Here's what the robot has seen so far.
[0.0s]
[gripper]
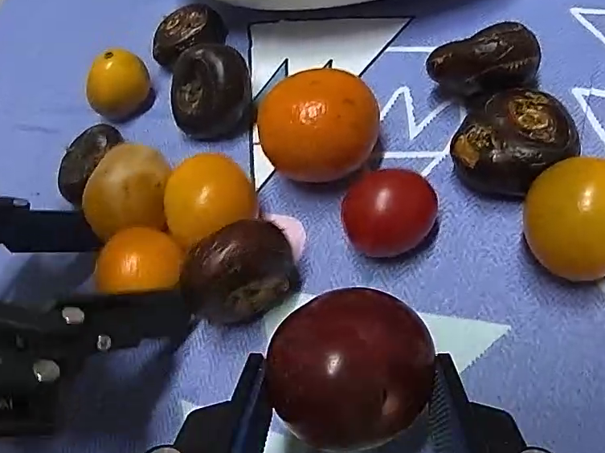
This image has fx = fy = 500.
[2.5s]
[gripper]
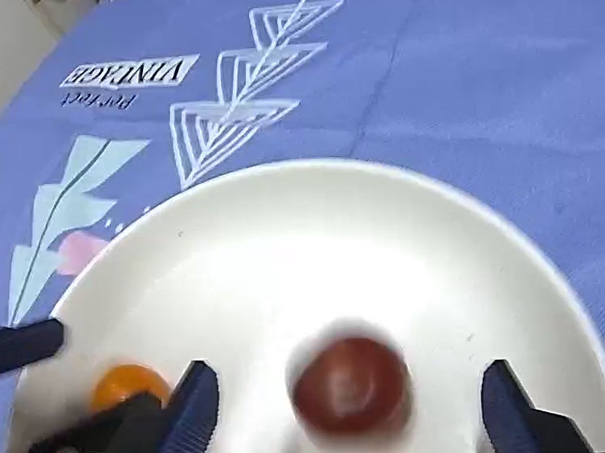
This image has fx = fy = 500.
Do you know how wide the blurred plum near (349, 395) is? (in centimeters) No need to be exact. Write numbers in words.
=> four centimetres
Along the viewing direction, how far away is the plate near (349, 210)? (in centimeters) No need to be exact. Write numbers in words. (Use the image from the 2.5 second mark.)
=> twenty-one centimetres
